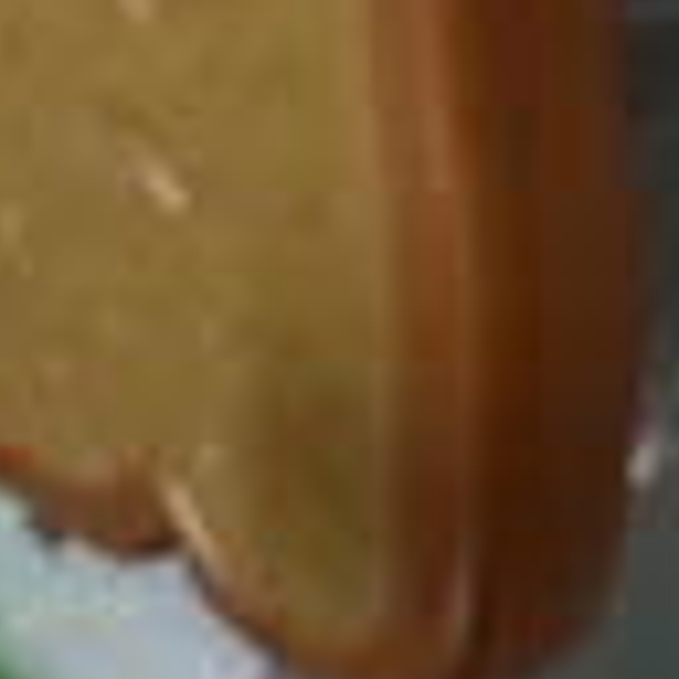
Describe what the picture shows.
A blurry close-up shows a tan, bread-like slice with a shiny brown rim, with a pale patch at the lower left and a dark gray-green background on the right.

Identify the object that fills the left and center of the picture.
It is a tan item with a glossy brown edge that looks like a slice of bread, either real or a toy.

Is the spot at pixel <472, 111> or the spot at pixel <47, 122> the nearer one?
the spot at pixel <472, 111>

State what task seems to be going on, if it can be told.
The task is unclear from this close-up, though the camera may be approaching the item in front of it to handle it.

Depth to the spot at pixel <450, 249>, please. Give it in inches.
3.0 inches

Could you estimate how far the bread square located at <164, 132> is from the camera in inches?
3.6 inches

